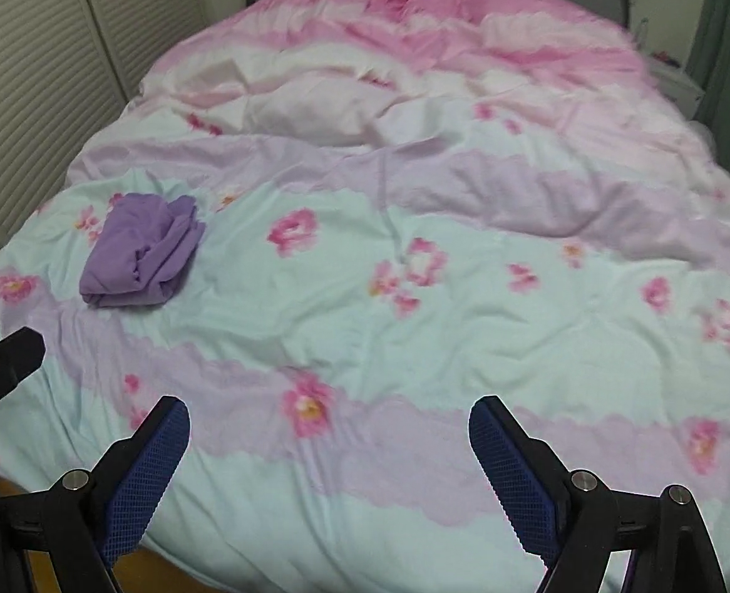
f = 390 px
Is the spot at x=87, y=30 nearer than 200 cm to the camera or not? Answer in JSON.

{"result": true}

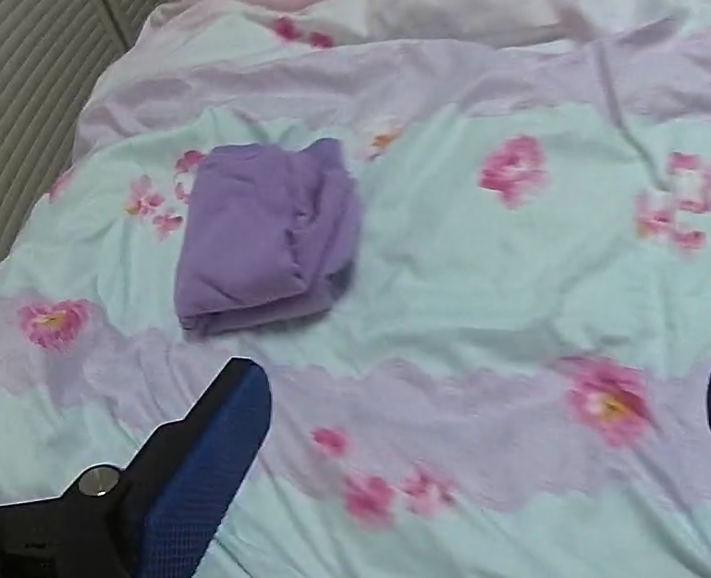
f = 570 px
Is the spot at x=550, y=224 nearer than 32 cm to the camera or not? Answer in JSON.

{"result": false}

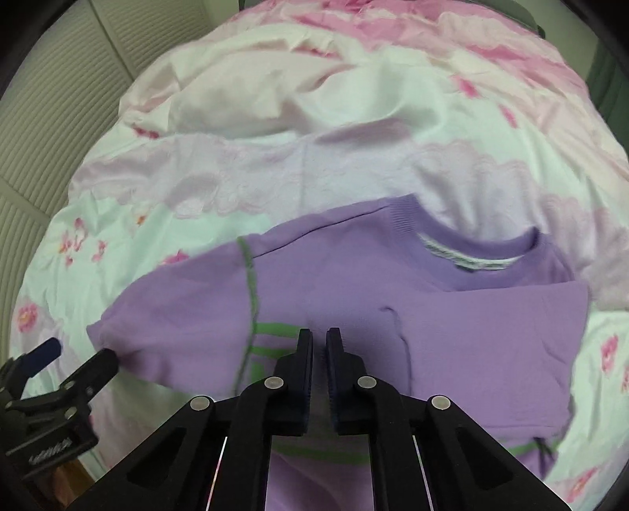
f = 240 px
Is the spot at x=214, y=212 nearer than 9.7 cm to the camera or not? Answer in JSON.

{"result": false}

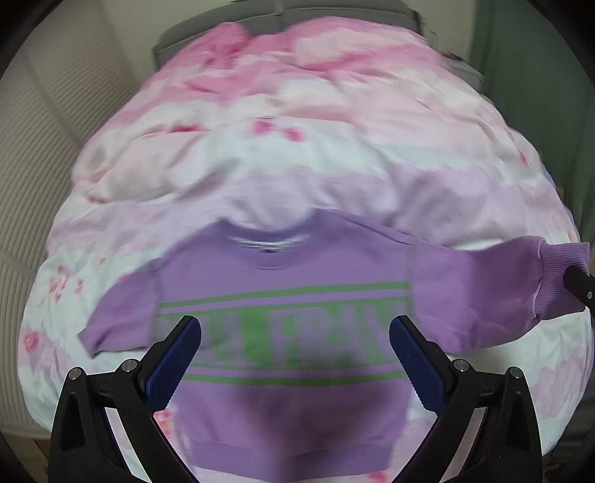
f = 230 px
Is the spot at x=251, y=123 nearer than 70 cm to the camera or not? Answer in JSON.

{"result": true}

